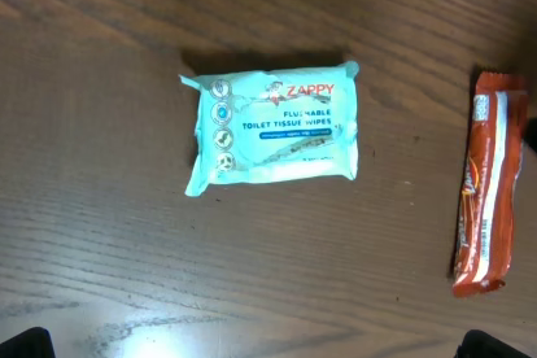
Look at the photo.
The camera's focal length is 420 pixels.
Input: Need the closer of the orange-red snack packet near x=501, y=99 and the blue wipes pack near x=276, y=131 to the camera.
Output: The blue wipes pack is in front.
